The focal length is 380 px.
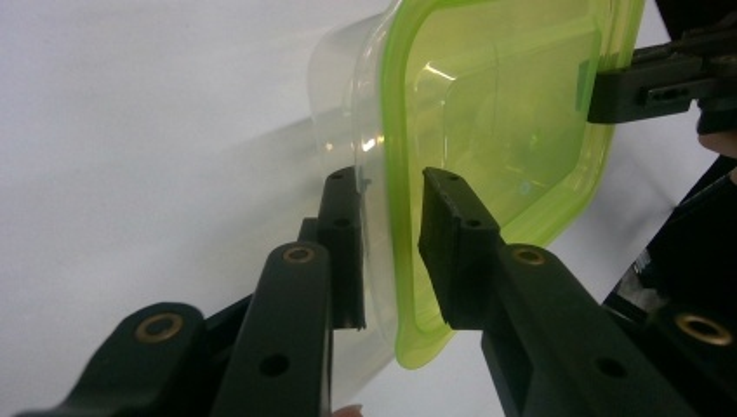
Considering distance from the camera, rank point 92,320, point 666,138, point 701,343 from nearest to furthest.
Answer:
point 701,343, point 92,320, point 666,138

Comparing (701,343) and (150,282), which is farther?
(150,282)

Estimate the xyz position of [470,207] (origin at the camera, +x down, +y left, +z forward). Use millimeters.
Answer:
(0, -24, 88)

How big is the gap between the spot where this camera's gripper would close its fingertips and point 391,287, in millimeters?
30

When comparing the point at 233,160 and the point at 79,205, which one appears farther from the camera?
the point at 233,160

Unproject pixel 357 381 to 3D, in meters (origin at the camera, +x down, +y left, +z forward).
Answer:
(0.070, 0.005, 0.152)

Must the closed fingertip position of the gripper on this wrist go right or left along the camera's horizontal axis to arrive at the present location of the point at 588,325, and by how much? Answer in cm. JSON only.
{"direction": "right", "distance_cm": 2.8}

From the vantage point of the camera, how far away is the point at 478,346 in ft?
0.616

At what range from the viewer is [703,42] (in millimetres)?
175

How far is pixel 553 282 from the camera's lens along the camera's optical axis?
6.7 centimetres

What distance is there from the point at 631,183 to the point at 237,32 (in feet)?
1.001

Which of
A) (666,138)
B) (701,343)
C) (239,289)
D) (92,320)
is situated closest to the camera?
(701,343)

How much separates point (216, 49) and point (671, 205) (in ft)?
1.233

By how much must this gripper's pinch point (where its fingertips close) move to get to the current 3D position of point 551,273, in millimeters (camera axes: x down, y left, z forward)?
(17, -29, -39)

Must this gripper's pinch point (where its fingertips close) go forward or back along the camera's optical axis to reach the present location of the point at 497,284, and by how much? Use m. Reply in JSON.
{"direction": "back", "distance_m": 0.035}

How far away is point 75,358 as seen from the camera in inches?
4.25

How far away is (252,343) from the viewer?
5.3 centimetres

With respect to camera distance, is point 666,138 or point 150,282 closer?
point 150,282

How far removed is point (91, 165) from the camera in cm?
11.7

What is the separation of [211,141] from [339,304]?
0.289 feet

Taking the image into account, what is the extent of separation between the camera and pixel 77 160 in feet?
0.380

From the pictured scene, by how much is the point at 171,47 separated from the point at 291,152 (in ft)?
0.184

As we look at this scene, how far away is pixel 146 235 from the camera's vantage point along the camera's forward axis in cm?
12.2

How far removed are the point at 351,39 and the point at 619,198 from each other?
23.7cm

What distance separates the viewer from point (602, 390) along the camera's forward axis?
45 millimetres

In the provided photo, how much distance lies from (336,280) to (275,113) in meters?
0.094

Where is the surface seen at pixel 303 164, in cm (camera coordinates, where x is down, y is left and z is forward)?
(-1.8, 2.7, 15.5)
